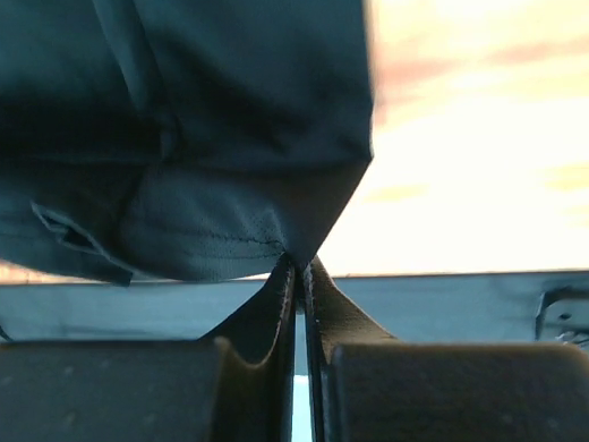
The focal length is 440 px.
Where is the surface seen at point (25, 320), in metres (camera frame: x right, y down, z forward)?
(-0.221, 0.081, 0.365)

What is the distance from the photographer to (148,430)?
0.103ft

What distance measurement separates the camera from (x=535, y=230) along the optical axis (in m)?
0.213

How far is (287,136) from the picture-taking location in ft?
0.622

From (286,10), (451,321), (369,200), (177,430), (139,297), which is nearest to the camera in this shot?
(177,430)

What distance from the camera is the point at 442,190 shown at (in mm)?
205

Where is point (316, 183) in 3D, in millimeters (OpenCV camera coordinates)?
(10, -17, 200)

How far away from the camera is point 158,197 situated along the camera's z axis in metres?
0.210

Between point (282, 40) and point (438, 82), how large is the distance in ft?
0.205

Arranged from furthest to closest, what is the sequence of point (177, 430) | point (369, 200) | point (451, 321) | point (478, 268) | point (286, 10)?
point (451, 321) → point (478, 268) → point (369, 200) → point (286, 10) → point (177, 430)

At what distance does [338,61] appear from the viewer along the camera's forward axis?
164 mm

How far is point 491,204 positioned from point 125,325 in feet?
0.907

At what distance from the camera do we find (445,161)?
193 millimetres

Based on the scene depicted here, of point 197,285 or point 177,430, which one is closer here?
point 177,430

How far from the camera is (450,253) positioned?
9.23 inches

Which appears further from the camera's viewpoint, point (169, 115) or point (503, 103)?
point (169, 115)

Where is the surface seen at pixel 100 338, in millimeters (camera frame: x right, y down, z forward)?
(-161, 97, 369)

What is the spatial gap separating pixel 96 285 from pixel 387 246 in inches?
8.09

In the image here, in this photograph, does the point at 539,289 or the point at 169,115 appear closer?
the point at 169,115

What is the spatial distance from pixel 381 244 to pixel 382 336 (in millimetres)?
158

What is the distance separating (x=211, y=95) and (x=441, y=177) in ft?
0.357

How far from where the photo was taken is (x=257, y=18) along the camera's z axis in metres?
0.156

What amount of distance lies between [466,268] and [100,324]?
0.275m
